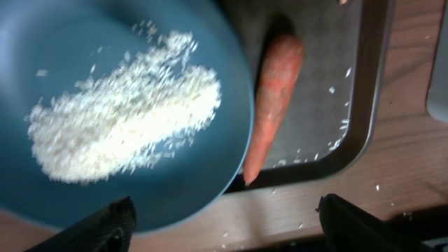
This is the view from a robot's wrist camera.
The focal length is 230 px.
**Question:** If the rice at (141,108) is struck on the side facing toward the carrot, which way does it get knocked from the camera's view, right or left?
**Answer:** left

**Question:** If you extend the line from the rice through the carrot beyond the carrot, does it keep heading left or right horizontally?
**Answer:** right

**Question:** Reading the image from its top edge downward, does the rice come after the carrot?
**Answer:** yes

